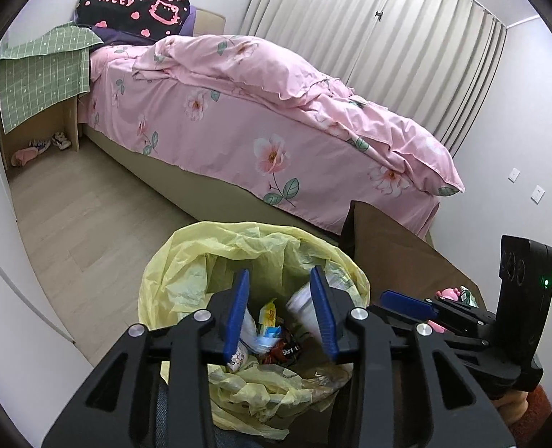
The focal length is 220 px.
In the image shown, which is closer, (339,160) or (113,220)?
(339,160)

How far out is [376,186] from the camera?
51.4 centimetres

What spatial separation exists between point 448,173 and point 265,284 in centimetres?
48.0

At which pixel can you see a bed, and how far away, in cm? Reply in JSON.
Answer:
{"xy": [265, 135], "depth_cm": 56.3}

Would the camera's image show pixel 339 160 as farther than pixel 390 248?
Yes

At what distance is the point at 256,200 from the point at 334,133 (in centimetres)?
31.0

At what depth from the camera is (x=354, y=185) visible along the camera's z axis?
0.537m

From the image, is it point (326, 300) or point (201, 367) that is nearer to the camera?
point (201, 367)

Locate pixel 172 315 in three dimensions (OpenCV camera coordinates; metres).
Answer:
(-0.092, 0.082, 0.170)

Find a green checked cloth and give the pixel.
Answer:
(42, 85)

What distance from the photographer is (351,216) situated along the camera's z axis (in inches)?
16.92

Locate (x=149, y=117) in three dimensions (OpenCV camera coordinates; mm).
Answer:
(-491, -413, 683)

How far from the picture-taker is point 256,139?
1.900 ft

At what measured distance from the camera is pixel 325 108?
51.0 centimetres

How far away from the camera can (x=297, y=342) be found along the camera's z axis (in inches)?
9.77

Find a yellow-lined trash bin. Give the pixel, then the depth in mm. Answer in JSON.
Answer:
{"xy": [180, 272], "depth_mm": 195}

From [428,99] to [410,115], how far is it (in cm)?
28.1

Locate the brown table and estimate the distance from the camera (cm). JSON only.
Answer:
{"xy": [395, 250], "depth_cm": 34.9}

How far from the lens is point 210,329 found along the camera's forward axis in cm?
7.6

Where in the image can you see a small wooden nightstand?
(69, 121)

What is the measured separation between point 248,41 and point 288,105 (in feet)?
0.803

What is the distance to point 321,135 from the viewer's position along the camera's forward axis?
50.8 centimetres
